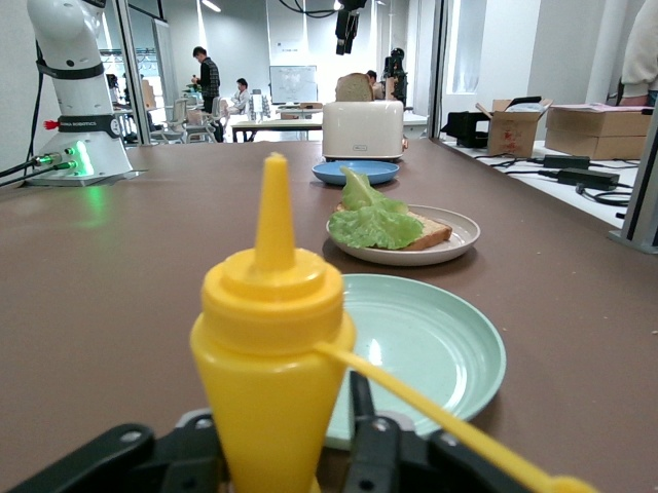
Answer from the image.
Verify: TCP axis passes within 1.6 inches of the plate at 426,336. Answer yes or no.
No.
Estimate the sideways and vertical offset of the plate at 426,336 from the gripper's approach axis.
3.5 inches to the right and 1.2 inches down.
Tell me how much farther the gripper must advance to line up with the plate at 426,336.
About 6.1 inches.
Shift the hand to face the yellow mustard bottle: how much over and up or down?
0.1 inches to the left and 2.3 inches up.
